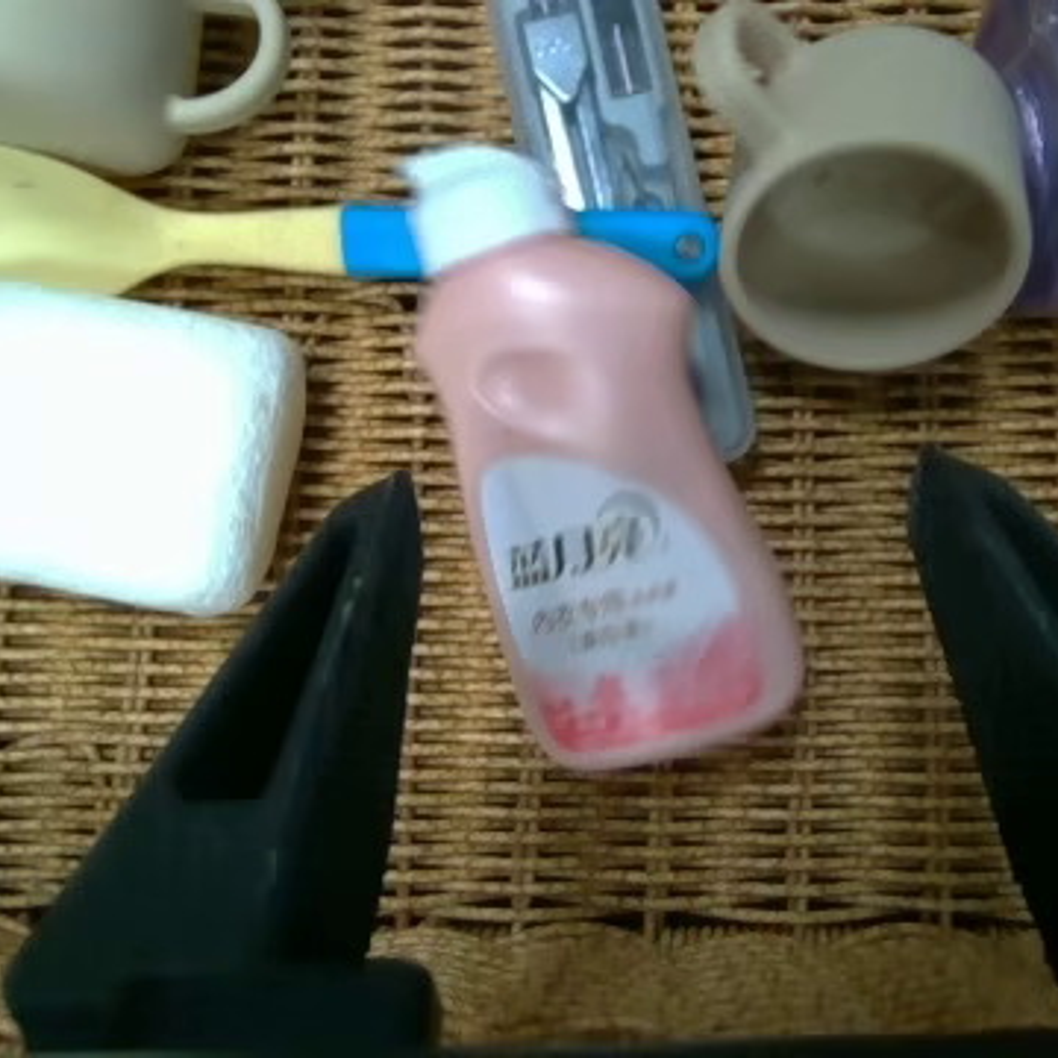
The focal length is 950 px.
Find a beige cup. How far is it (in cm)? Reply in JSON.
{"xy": [871, 218], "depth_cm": 17.4}
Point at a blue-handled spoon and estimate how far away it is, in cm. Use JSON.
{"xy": [254, 239], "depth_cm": 20.3}
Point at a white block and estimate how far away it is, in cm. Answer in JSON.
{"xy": [63, 442], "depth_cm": 18.6}
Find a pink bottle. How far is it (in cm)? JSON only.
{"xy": [592, 492], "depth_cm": 16.4}
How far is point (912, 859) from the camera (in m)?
0.20
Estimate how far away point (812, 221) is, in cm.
17.7
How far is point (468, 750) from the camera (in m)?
0.20
